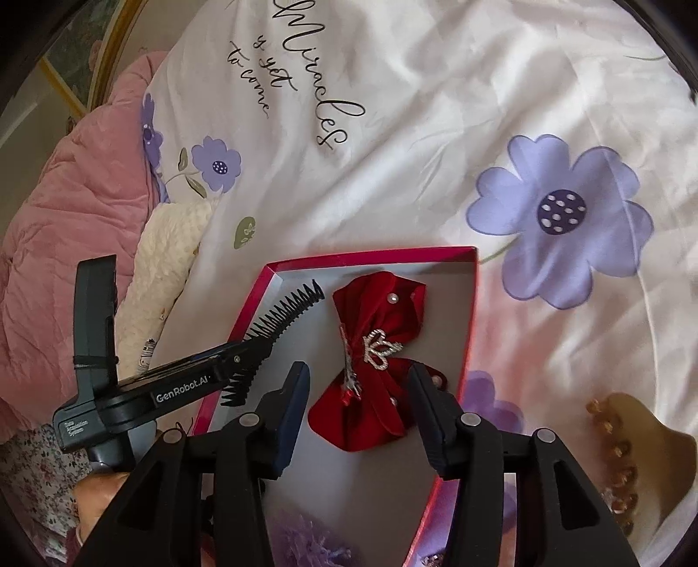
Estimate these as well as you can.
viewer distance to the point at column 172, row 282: 0.434 metres
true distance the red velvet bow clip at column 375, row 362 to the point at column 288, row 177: 0.293 metres
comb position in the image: column 284, row 316
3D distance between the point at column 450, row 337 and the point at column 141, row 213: 0.726 metres
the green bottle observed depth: no green bottle in view
